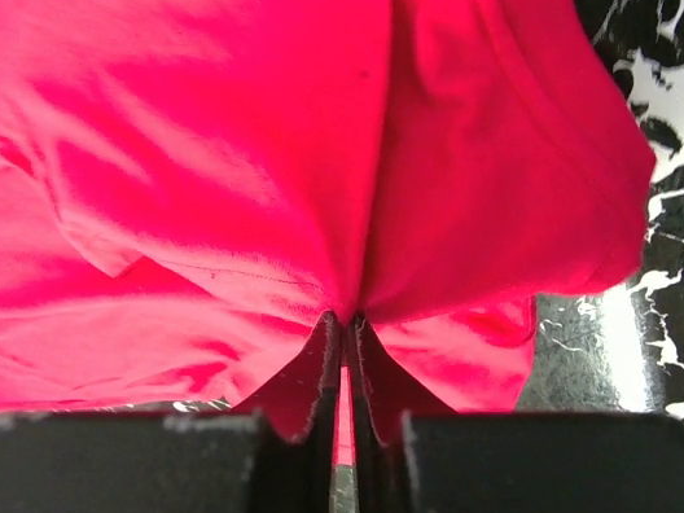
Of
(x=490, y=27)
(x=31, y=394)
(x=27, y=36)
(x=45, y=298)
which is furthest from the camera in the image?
(x=31, y=394)

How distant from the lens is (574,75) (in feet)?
0.442

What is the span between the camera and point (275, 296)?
0.638ft

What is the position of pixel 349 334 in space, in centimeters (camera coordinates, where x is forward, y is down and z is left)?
(12.4, 1.9, -0.2)

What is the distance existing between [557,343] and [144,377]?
0.825ft

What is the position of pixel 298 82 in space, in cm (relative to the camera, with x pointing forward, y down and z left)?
(15.6, -5.4, 1.3)

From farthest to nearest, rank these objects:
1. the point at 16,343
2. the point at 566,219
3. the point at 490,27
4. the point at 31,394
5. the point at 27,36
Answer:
the point at 31,394
the point at 16,343
the point at 27,36
the point at 566,219
the point at 490,27

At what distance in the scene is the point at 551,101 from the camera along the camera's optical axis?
14.0cm

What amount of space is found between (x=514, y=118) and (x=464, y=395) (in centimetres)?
12.2

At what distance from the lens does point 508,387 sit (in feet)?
0.698

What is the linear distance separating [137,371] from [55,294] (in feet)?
0.255

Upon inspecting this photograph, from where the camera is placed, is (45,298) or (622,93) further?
(45,298)

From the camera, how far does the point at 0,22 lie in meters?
0.178

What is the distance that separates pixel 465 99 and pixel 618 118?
4.2cm

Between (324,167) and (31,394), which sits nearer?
(324,167)

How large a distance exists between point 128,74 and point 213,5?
44 millimetres

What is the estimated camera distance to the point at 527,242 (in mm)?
159

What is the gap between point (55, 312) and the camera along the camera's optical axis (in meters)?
0.289

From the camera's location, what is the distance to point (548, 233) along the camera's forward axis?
6.17 inches

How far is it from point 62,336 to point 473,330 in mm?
259

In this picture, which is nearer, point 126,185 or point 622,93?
point 622,93

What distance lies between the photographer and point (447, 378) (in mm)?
212

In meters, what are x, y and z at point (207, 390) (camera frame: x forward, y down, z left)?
(0.312, 0.082, 0.082)
